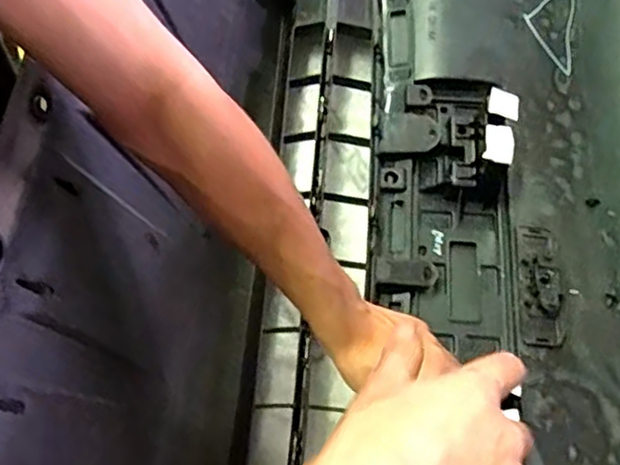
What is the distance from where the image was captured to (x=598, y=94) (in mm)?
792

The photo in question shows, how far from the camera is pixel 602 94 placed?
2.589 ft

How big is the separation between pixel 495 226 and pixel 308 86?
27.7cm

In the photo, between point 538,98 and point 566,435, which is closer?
point 566,435

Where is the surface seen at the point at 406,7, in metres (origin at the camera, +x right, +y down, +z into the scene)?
(0.120, -0.281, 0.804)

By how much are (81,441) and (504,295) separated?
42.8 centimetres

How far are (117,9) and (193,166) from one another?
11.1 centimetres

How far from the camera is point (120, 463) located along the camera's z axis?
0.508 metres

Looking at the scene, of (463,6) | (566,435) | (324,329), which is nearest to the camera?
(324,329)

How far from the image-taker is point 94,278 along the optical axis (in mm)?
482

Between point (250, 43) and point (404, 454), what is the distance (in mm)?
620

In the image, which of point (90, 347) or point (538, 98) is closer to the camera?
point (90, 347)

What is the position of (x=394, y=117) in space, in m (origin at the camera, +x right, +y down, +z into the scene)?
(0.099, -0.135, 0.757)

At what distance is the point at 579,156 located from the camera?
0.751 meters

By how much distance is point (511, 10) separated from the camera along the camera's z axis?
2.629 ft

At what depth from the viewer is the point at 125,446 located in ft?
1.689

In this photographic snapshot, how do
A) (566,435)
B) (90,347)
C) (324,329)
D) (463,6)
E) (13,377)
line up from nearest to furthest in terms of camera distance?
(13,377) → (90,347) → (324,329) → (566,435) → (463,6)

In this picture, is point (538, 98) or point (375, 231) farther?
point (538, 98)

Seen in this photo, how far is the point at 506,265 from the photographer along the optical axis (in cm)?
68.7

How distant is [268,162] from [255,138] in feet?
0.065

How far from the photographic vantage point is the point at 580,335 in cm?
66.7

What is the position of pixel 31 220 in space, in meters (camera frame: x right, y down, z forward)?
(-0.179, -0.008, 0.424)
